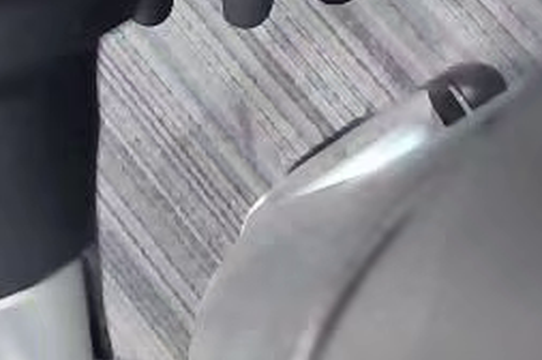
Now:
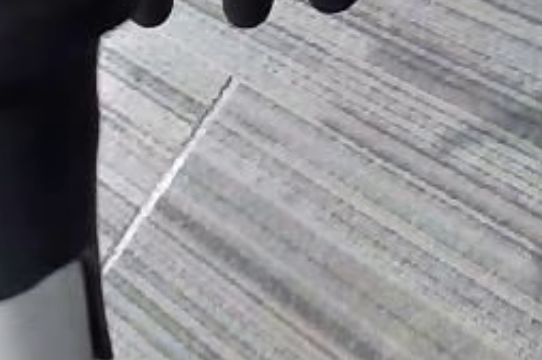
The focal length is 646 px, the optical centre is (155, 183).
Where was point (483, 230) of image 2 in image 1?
out of view
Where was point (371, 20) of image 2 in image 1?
out of view
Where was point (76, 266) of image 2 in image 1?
on the gripper
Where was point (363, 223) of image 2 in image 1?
out of view
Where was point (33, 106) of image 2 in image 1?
on the gripper
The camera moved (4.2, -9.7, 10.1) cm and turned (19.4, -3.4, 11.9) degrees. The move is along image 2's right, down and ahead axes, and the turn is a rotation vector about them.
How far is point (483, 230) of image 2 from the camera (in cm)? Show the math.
Match in image 1: out of view, so can't triangulate
Depth ~ 42.1 cm
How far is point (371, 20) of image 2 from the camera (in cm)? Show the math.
Match in image 1: out of view, so can't triangulate
Depth ~ 47.8 cm
